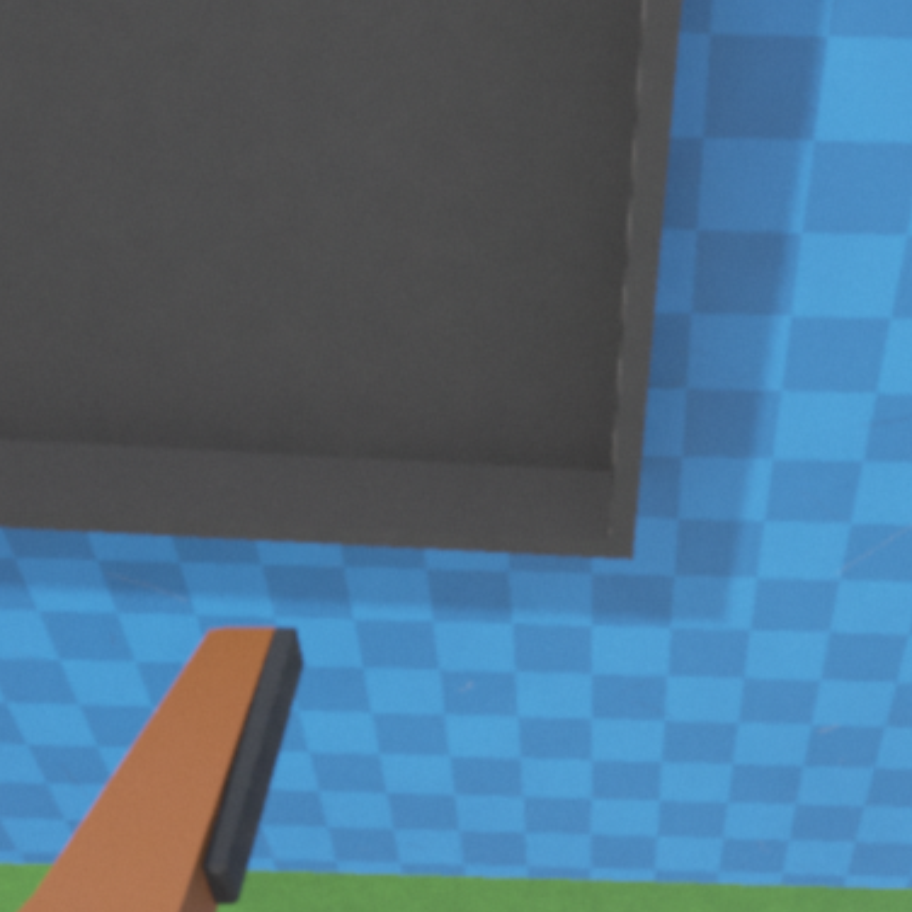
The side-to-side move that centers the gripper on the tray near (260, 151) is 7.4 cm to the left.
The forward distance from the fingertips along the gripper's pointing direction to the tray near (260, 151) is 13.4 cm.
